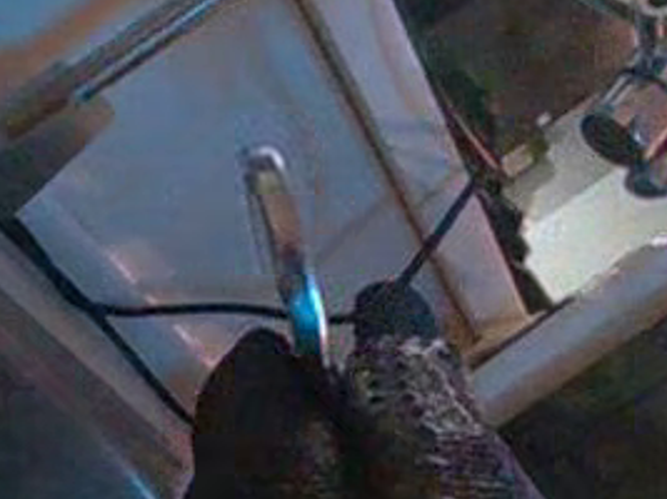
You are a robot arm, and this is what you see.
Give me the depth of pixel (236, 63). No need to be exact.
The distance from the camera to pixel (236, 63) comes out to 20 inches.
What distance separates pixel (475, 58) from the camera? No need to be exact.
Pixel (475, 58) lies at roughly 24 inches from the camera.
How far does pixel (353, 447) lie from the point of view of this shot? No need to be exact.
The scene depth at pixel (353, 447) is 3 inches.
Is it more than 10 inches from the camera to pixel (590, 475)? Reply YES or NO.
YES
How much extra depth does pixel (358, 213) have over pixel (198, 495)? No need to be exact.
Pixel (358, 213) sits deeper in the scene than pixel (198, 495), by 22 inches.
Find the depth of pixel (370, 377). No need to be exact.
Looking through the camera, pixel (370, 377) is about 3 inches away.
